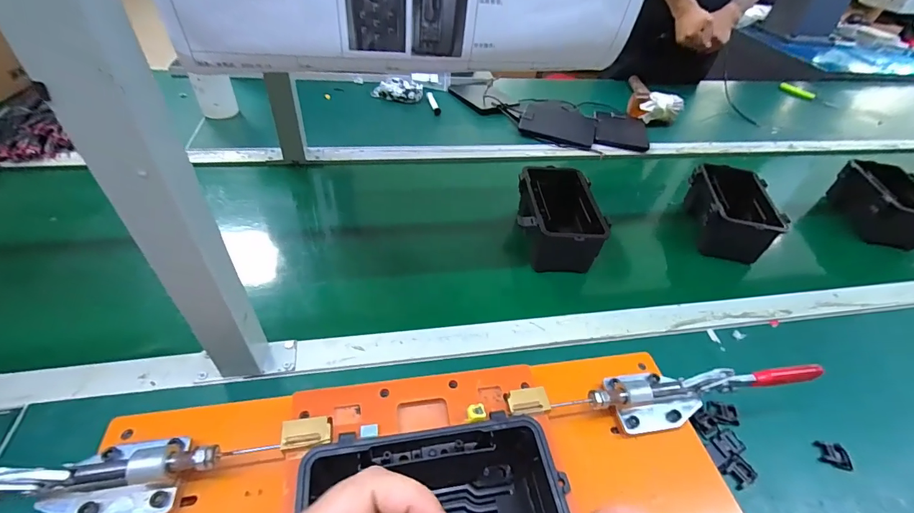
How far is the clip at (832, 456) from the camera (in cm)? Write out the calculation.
Endpoints: (812, 443), (853, 470)
Real size ≈ 5.2 cm
Size in pixels = √((853 - 812)² + (470 - 443)²) = 49 px
Focal length ≈ 400 px
Depth = focal length × real size / size in pixels = 400 × 5.2 / 49 = 42.4 cm
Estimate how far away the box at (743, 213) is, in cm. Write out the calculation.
Endpoints: (687, 214), (784, 214)
Real size ≈ 16.4 cm
Size in pixels = 784 - 687 = 97 px
Depth = focal length × real size / size in pixels = 400 × 16.4 / 97 = 67.6 cm
